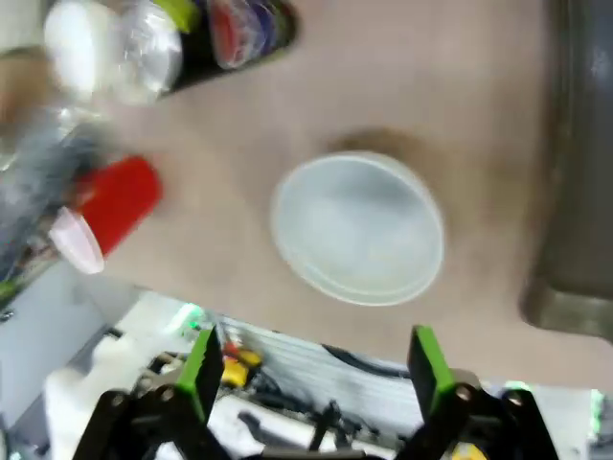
Let me know the depth of the bowl seen at (357, 231).
A. 10.5 in
B. 16.3 in
A. 10.5 in

How far does the camera sit from the spot at pixel (210, 158)?
A. 11.5 in
B. 6.3 in
A. 11.5 in

Does the gap between the lens and the spot at pixel (369, 404) exceed 10 in?
A. Yes
B. No
A. Yes

Between the spot at pixel (238, 253) and the spot at pixel (57, 315), which is further from where the shot was taken?
A. the spot at pixel (238, 253)
B. the spot at pixel (57, 315)
B. the spot at pixel (57, 315)

Need the farther of the spot at pixel (430, 147) and the spot at pixel (490, 324) from the camera.
A. the spot at pixel (430, 147)
B. the spot at pixel (490, 324)
B. the spot at pixel (490, 324)

